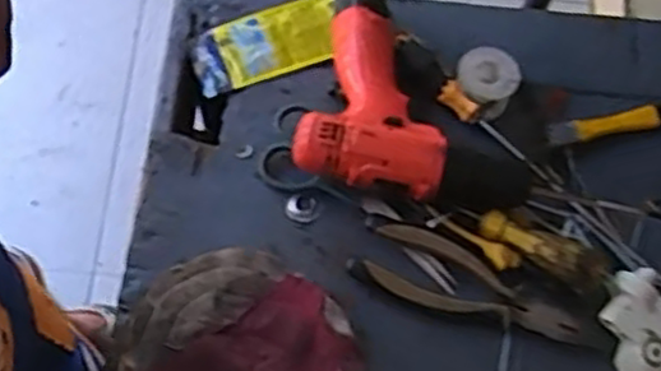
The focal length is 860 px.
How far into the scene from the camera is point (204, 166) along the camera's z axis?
0.725 metres

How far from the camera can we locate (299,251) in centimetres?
69.1

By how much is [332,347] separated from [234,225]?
0.130 metres

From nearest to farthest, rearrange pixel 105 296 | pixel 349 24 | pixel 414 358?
pixel 414 358, pixel 349 24, pixel 105 296

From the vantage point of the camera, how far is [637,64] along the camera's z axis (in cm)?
78.9

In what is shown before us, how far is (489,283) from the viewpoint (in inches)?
26.40

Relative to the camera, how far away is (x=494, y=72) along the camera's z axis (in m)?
0.735

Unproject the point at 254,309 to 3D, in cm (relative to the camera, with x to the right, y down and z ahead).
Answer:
(-5.8, 9.5, 65.9)

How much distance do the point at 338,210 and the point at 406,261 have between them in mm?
70

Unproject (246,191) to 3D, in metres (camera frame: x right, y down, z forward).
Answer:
(-0.069, 0.005, 0.712)

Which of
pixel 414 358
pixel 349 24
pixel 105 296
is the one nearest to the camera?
pixel 414 358

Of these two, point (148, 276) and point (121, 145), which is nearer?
point (148, 276)

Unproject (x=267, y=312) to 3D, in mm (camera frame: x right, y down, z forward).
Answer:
(-48, 97, 657)

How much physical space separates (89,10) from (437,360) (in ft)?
3.823

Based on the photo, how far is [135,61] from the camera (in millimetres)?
1558

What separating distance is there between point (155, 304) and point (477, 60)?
1.106ft

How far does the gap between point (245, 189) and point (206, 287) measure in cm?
9.3

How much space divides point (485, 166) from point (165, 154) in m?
0.267

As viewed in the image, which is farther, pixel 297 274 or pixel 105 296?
pixel 105 296

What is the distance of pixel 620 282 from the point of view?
660mm

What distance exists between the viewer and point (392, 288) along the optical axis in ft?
2.188

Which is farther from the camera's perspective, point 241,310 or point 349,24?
point 349,24

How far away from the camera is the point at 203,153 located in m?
0.732
